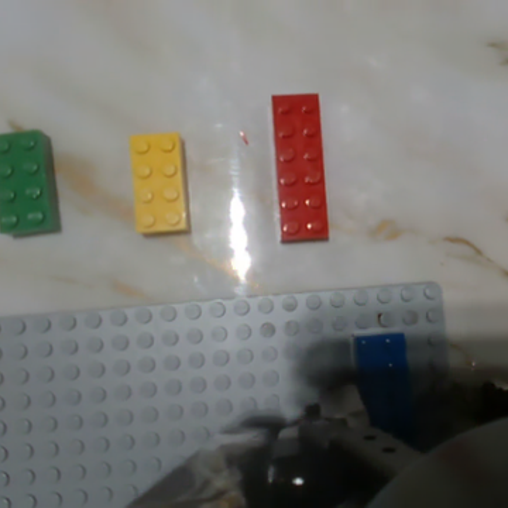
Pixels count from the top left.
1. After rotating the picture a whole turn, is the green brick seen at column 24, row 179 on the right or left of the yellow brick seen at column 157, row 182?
left
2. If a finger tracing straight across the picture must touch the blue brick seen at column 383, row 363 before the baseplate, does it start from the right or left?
right
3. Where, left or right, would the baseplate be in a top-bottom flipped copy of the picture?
left
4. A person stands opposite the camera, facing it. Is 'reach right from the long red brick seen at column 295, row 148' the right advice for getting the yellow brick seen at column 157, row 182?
yes
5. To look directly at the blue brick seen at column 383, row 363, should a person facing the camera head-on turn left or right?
left
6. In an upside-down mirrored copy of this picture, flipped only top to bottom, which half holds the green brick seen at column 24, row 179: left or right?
left
